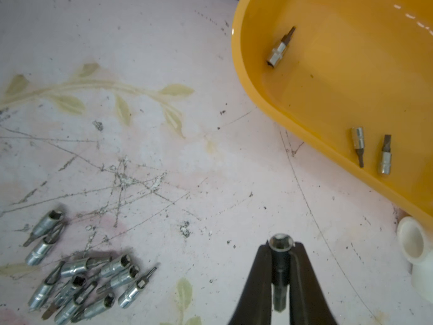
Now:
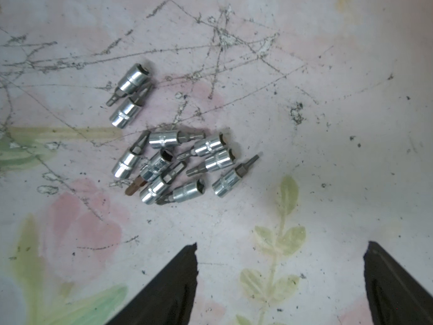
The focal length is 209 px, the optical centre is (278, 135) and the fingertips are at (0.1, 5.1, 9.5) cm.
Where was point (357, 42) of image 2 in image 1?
[224, 173]
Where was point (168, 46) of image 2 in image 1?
[78, 191]
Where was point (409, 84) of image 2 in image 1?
[265, 198]
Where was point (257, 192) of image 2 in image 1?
[159, 295]
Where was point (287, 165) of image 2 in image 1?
[181, 270]
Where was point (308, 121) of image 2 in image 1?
[194, 234]
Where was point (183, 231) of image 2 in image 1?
out of view
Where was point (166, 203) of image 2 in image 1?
[79, 320]
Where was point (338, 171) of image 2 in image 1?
[221, 268]
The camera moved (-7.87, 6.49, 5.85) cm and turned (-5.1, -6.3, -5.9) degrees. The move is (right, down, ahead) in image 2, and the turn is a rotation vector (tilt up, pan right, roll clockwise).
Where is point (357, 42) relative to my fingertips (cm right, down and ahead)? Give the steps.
In image 1: (224, 173)
Lens distortion: small
Corrected for the turn = (224, 173) rotated by (5.1, 6.3, 5.9) degrees = (246, 149)
Disparity in x = 246 − 357 = -111 px
Pixels from centre = 246 − 278 = -32 px
Depth = (focal length × move right − pixels from centre × move ahead) / disparity = (209 × (-7.87) − (-32) × 5.85) / (-111) = (-1644.83 − (-187.2)) / (-111) = -1457.63 / (-111) = 13.1 cm
Right of the camera ≈ 5.0 cm
Down from the camera ≈ -5.4 cm
From the fingertips = (right, down, depth) − fingertips = (5.0, -5.4, 13.1) − (0.1, 5.1, 9.5) = (4.9, -10.5, 3.6) cm
Between the fingers? no
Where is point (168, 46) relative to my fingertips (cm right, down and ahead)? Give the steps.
In image 1: (78, 191)
Lens distortion: small, but non-square pixels can throw off triangulation
Depth by eye ≈ 13.7 cm
Right of the camera ≈ -7.2 cm
Down from the camera ≈ -5.4 cm
From the fingertips = (right, down, depth) − fingertips = (-7.2, -5.4, 13.7) − (0.1, 5.1, 9.5) = (-7.3, -10.5, 4.2) cm
Between the fingers? no
